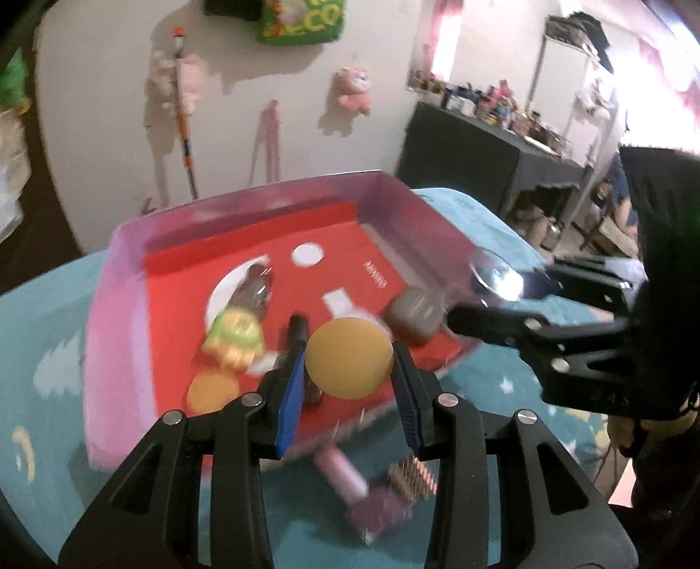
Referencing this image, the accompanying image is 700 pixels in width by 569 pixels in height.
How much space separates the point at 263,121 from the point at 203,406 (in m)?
1.155

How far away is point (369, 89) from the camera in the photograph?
1.071 metres

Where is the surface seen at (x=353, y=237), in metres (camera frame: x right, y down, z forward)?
(0.007, -0.049, 0.313)

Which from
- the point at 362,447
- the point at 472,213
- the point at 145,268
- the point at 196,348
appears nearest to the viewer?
the point at 362,447

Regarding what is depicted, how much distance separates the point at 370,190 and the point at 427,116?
1.198 metres

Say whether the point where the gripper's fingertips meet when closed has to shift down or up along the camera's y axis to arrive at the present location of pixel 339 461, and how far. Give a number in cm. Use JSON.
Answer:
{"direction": "down", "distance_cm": 8.0}

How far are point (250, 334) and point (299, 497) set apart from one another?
0.121 m

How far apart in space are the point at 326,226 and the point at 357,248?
4.9cm

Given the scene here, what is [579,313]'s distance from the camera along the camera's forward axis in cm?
27.7

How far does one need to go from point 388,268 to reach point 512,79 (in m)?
2.138

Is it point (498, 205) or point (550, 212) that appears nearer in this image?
point (498, 205)

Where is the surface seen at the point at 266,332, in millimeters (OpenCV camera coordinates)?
(-69, 45, 220)

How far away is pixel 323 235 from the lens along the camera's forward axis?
30.9cm

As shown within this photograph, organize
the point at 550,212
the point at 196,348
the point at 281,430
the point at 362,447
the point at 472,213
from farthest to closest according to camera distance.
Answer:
the point at 550,212, the point at 472,213, the point at 196,348, the point at 362,447, the point at 281,430

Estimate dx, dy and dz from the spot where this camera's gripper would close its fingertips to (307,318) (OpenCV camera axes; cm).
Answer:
(-3.3, -0.3, 8.9)

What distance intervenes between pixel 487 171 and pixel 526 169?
19.1cm

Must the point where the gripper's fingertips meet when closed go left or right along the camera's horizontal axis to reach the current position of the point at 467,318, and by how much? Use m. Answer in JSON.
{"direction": "right", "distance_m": 0.060}

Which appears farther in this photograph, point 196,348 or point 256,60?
point 256,60

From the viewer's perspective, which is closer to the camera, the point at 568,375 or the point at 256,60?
the point at 568,375

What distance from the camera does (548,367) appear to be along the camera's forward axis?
84 millimetres

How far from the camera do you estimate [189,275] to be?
9.70 inches

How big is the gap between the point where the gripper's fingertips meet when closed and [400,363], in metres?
0.037

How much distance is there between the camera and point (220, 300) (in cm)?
23.4

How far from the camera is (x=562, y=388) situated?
7.4 cm

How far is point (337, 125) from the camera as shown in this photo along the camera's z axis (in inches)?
45.46

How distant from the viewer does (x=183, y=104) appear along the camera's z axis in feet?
2.182

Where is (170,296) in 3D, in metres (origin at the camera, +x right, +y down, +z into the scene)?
(-0.175, 0.017, 0.226)
